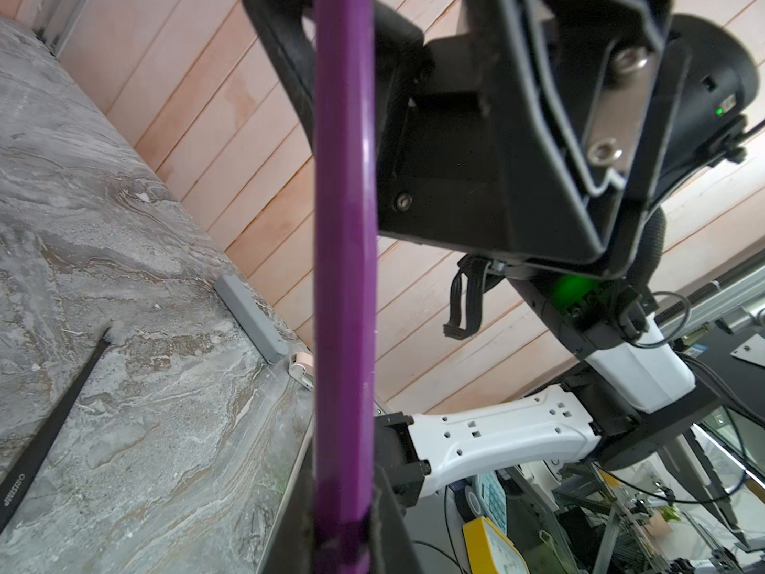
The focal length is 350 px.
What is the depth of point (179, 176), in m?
0.642
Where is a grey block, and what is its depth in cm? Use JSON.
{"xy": [232, 291], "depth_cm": 50.6}
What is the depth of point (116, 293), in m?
0.378
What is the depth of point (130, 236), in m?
0.445
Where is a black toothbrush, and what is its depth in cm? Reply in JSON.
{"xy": [12, 489], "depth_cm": 22.6}
